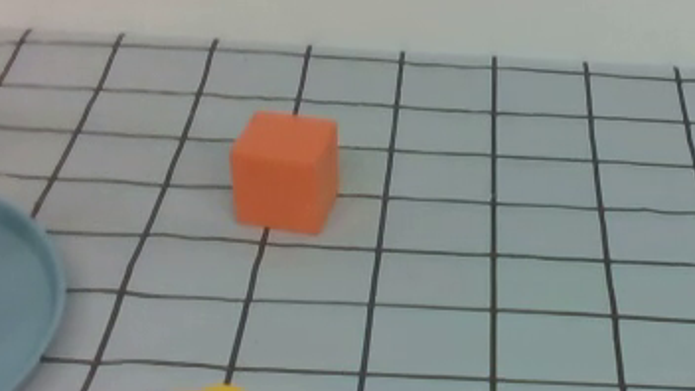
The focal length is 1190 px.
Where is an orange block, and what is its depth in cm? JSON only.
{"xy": [285, 160], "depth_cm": 49.4}
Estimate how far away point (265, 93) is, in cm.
60.2
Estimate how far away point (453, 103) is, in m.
0.61
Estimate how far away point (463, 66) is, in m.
0.64
